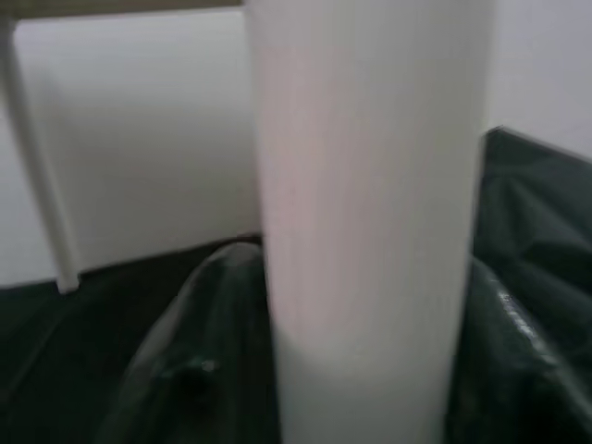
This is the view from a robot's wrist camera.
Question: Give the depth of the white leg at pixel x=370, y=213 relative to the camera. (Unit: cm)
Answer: 5.4 cm

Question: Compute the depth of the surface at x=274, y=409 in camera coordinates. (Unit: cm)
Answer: 6.5 cm

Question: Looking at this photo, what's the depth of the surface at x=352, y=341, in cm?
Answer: 5.7 cm

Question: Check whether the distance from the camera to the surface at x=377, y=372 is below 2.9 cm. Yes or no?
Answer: no

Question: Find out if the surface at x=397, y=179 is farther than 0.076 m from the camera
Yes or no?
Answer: no

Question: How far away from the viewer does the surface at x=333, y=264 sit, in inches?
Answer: 2.2 in

